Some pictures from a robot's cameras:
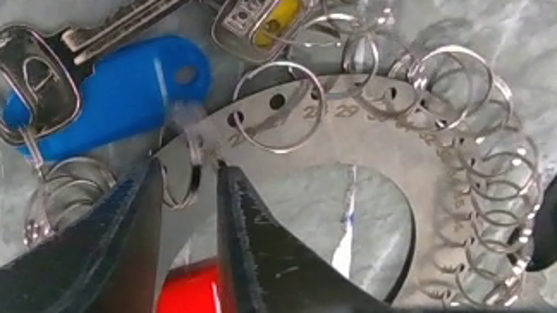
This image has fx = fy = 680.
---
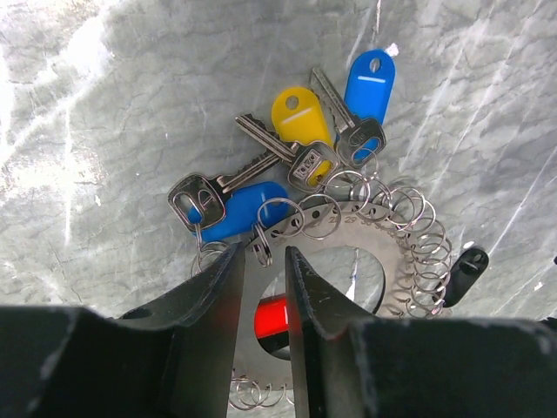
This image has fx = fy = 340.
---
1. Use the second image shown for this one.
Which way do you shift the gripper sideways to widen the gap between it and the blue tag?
left
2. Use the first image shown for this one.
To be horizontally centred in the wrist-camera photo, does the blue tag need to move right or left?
right
